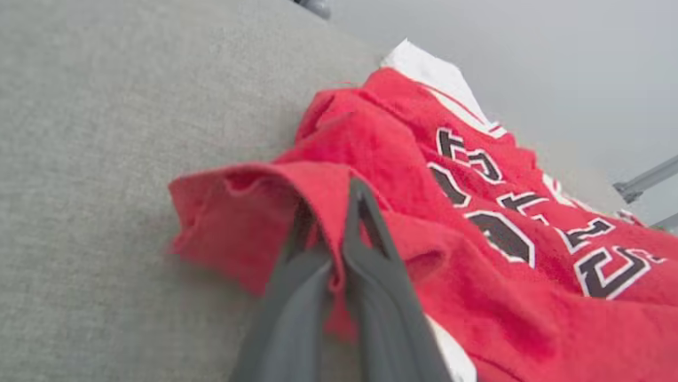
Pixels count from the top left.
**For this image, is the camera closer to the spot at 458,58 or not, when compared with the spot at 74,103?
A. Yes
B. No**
B

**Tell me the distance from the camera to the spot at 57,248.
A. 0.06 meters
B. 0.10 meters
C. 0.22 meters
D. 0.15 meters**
D

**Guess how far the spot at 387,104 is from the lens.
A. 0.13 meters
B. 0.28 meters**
B

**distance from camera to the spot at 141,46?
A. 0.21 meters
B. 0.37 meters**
A

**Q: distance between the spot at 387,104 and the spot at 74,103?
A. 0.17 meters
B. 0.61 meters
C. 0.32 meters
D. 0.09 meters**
A

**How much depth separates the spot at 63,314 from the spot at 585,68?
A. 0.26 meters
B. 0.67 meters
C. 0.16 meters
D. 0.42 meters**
B

